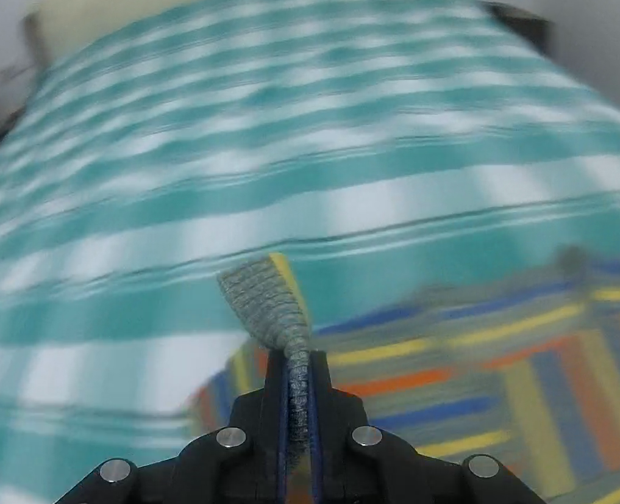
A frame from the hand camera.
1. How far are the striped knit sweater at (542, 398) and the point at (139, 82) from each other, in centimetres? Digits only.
117.9
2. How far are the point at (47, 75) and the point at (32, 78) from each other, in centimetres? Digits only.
30.8
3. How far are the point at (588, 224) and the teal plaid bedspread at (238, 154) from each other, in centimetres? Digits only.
47.1
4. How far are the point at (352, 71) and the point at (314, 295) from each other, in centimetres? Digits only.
58.7
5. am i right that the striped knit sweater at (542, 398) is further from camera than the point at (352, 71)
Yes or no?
No
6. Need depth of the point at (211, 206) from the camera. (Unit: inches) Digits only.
17.8
